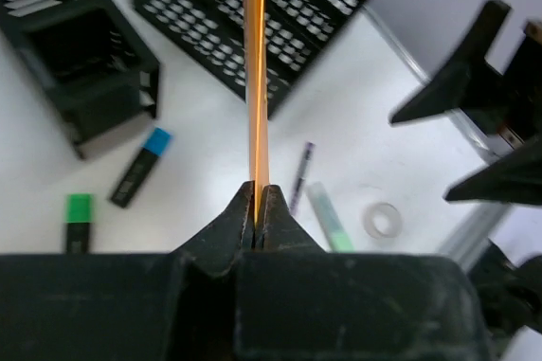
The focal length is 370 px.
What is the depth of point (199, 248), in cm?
8.2
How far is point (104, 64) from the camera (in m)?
0.455
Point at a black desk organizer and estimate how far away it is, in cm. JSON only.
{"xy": [70, 43], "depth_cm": 38.5}
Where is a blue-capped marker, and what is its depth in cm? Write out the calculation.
Location: (140, 167)
Edge pixels: (116, 204), (165, 130)
Size in pixels = √((165 − 116)² + (204 − 130)²) = 89 px
True size ≈ 10.4 cm
Distance from the camera = focal length × true size / size in pixels = 370 × 10.4 / 89 = 43.2 cm
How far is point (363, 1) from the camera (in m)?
0.558
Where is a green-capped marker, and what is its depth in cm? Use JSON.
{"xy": [79, 222], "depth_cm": 39.6}
